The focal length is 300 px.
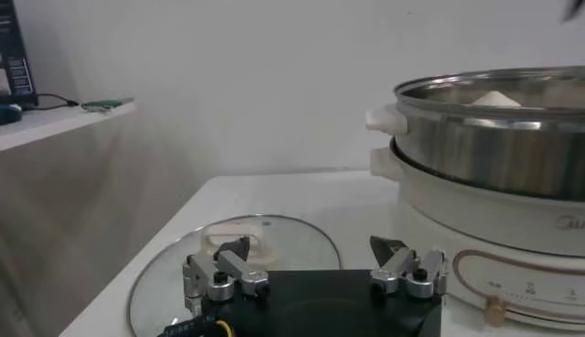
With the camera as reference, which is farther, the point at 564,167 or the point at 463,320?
the point at 463,320

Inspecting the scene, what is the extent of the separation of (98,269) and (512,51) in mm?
1229

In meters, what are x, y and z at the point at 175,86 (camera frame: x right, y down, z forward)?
(-0.277, -0.196, 0.693)

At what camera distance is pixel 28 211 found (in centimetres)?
88.0

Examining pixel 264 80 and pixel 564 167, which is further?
pixel 264 80

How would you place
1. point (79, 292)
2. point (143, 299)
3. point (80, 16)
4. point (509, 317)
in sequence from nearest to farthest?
point (509, 317), point (143, 299), point (80, 16), point (79, 292)

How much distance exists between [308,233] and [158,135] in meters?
0.484

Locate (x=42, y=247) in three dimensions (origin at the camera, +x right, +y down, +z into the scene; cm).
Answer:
(-78.9, 23.7, 92.7)

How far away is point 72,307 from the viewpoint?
3.328 feet

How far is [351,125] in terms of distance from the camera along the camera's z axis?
2.219ft

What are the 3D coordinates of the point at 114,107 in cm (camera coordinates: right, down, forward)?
(-32.5, -11.4, 53.5)

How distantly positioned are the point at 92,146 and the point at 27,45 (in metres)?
0.262

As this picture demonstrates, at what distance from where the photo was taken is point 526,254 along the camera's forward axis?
26.2cm

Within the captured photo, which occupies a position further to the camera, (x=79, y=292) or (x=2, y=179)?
(x=79, y=292)

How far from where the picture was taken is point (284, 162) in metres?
0.728

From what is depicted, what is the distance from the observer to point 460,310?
321 mm

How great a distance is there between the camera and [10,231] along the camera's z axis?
0.917 metres

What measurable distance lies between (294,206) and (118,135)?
508 mm

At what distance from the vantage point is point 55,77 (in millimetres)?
720

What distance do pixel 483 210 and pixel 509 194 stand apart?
0.029m

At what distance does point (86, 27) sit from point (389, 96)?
69.4 centimetres

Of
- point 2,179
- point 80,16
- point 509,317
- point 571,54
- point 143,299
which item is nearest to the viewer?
point 509,317

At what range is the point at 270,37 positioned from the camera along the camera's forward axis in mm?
628
